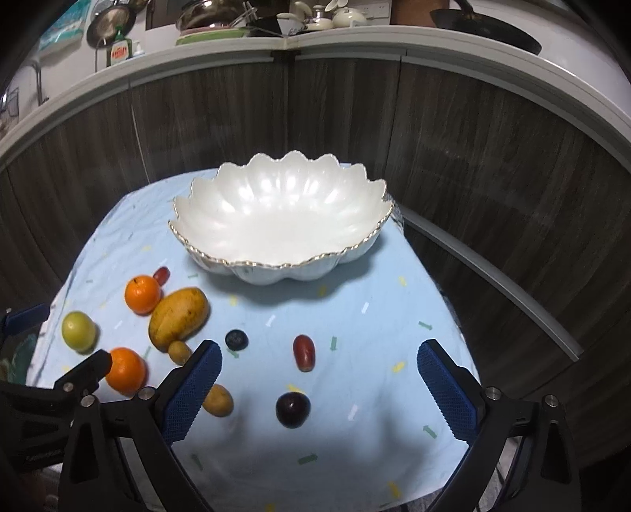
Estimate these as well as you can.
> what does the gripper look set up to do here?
probably put fruit in a bowl
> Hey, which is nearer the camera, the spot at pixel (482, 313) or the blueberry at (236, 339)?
The blueberry at (236, 339)
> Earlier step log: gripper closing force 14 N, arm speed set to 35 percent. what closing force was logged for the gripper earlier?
The logged closing force was 14 N.
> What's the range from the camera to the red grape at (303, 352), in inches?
About 7.8in
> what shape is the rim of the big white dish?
scalloped, like flower petals
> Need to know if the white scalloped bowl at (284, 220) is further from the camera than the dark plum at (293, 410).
Yes
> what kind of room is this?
a kitchen
